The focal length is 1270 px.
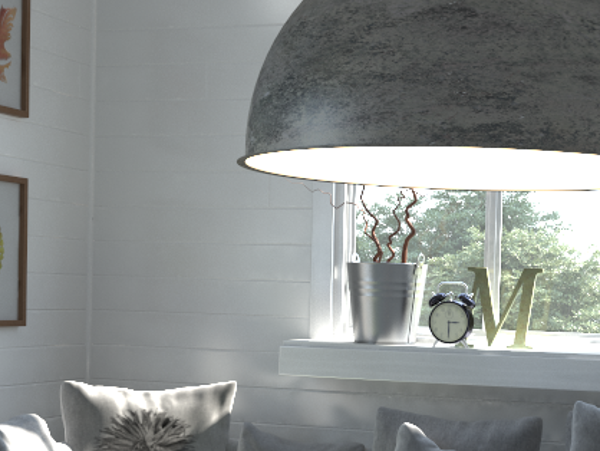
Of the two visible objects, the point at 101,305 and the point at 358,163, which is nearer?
the point at 358,163

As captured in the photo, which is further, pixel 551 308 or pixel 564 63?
pixel 551 308

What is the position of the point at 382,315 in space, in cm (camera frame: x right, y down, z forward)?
(31, 34, 481)

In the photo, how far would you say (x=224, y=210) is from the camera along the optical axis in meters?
5.38

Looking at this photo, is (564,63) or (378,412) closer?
(564,63)

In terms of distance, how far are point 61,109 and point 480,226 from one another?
1.80m

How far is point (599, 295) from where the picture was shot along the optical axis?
4792mm

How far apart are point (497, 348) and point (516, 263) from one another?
1.29 feet

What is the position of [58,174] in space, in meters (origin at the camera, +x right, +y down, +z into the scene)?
(-0.98, -0.20, 5.43)

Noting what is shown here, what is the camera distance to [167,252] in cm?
548

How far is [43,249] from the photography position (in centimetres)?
533

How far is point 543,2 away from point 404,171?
0.56 meters

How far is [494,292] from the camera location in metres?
4.94

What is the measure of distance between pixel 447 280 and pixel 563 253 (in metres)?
0.48

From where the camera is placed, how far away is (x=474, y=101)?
1.40 meters

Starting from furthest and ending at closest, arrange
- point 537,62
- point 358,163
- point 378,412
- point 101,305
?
point 101,305 > point 378,412 > point 358,163 > point 537,62

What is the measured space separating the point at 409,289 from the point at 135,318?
4.33ft

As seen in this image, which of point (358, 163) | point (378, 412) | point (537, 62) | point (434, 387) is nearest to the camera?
point (537, 62)

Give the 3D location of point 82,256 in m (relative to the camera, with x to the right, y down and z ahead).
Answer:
(-0.92, 0.14, 5.58)

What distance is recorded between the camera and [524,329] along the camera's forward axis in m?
4.73

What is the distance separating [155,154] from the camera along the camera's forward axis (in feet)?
18.1

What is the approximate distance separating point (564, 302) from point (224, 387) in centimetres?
135

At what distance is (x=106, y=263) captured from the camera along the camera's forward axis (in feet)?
18.4
